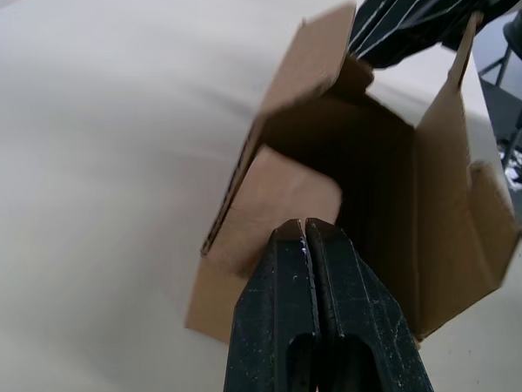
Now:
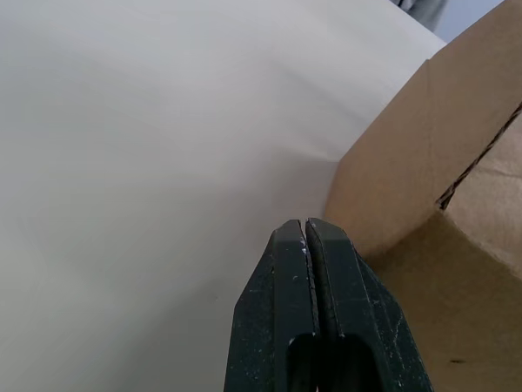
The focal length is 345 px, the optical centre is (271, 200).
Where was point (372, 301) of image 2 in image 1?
on the gripper
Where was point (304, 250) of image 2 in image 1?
on the gripper
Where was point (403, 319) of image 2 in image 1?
on the gripper
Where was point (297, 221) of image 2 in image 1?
on the gripper
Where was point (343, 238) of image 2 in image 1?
on the gripper
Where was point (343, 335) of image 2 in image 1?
on the gripper
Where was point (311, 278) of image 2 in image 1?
on the gripper
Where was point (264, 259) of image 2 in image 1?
on the gripper
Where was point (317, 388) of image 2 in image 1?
on the gripper
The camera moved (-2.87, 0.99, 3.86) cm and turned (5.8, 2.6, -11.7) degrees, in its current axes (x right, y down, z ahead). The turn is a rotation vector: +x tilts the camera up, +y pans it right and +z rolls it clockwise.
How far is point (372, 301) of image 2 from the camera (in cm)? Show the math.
Same point in image 1: it moves with the camera, so can't triangulate
Depth by eye ≈ 6.3 cm
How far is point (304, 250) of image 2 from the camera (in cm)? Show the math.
Same point in image 1: it moves with the camera, so can't triangulate
Depth by eye ≈ 7.3 cm
